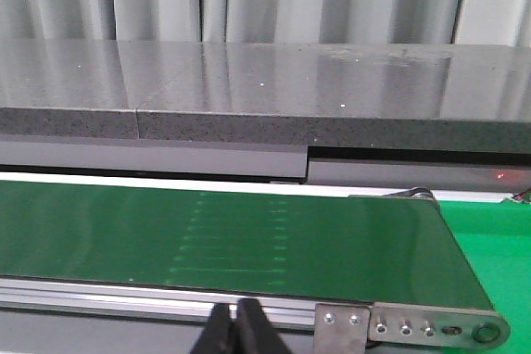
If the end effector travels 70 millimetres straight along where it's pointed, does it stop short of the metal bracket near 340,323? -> yes
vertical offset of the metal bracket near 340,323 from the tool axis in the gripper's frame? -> down: 101 millimetres
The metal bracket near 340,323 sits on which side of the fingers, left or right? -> right
